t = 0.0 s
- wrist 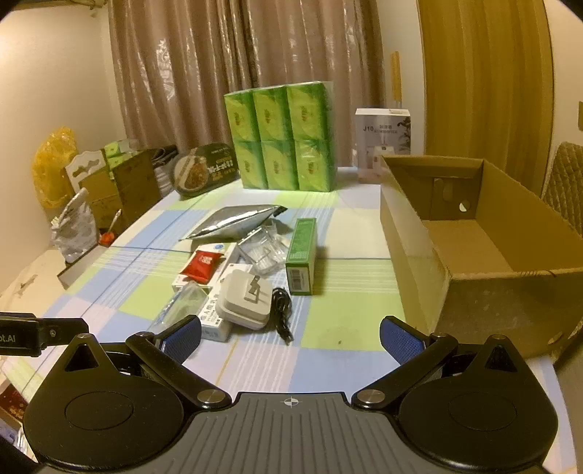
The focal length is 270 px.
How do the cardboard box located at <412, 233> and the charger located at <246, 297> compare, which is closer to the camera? cardboard box
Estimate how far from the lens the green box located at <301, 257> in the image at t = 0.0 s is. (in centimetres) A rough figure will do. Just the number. 34
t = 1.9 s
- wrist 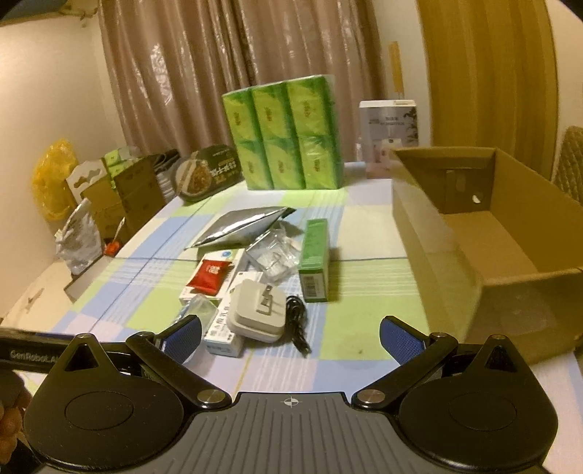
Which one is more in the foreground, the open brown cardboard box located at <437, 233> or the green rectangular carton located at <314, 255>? open brown cardboard box
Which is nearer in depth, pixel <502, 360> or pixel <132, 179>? pixel <502, 360>
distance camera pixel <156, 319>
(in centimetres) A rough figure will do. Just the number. 36
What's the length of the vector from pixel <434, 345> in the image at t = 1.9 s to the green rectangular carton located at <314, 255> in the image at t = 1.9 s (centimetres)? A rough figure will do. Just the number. 25
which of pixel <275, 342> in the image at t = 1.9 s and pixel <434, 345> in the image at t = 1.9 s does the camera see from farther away pixel <275, 342> in the image at t = 1.9 s
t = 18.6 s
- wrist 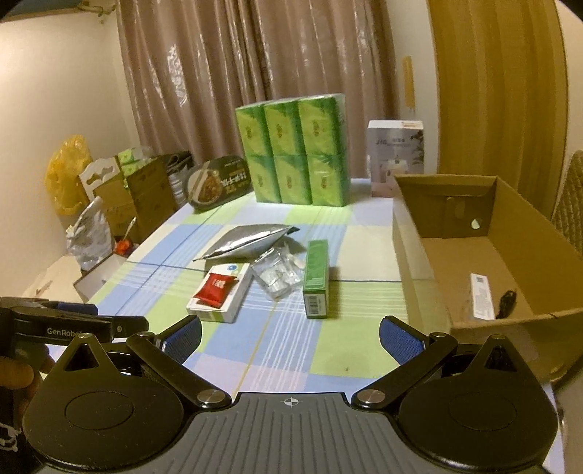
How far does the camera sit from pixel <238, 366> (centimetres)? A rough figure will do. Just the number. 31
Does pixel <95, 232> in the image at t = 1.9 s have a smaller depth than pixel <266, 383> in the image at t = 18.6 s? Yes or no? No
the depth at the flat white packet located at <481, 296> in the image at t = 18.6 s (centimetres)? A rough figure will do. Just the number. 27
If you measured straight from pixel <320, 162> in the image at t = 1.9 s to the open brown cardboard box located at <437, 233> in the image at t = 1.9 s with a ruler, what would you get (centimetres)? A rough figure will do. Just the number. 41
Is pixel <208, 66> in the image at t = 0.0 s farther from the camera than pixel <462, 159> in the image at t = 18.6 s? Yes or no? Yes
